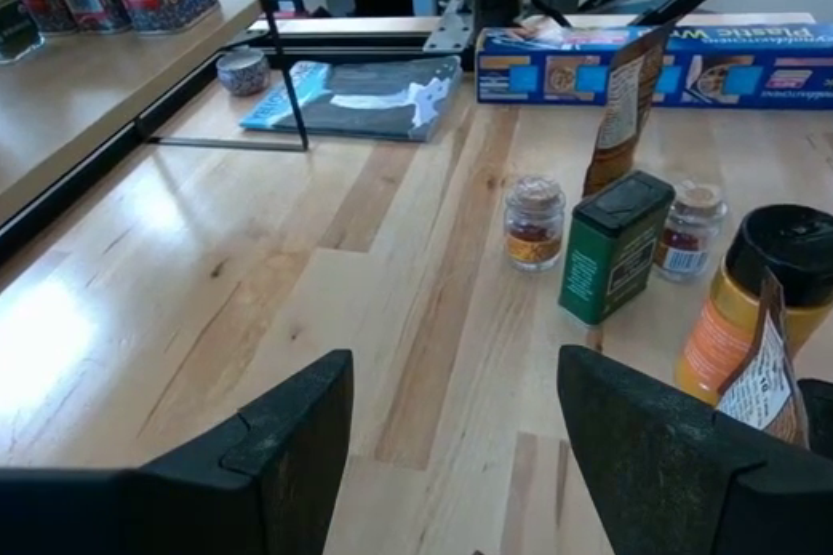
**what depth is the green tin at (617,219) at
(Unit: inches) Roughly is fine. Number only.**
11

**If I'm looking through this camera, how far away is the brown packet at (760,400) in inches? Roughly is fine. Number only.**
8

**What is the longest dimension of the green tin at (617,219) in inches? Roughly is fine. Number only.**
4

